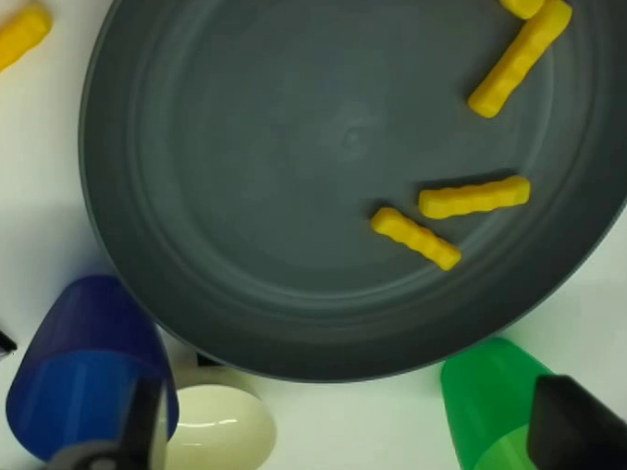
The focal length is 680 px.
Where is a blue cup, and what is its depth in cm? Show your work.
Location: (93, 352)
Endpoints: (14, 379), (163, 349)
Apparent size = sqrt((163 - 14)^2 + (379 - 349)^2) = 152 px
Actual size ≈ 6.7 cm
Depth = focal length * actual size / apparent size = 680 * 6.7 / 152 = 30.0 cm
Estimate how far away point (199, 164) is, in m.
0.320
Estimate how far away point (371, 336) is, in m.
0.372
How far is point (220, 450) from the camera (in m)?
0.410
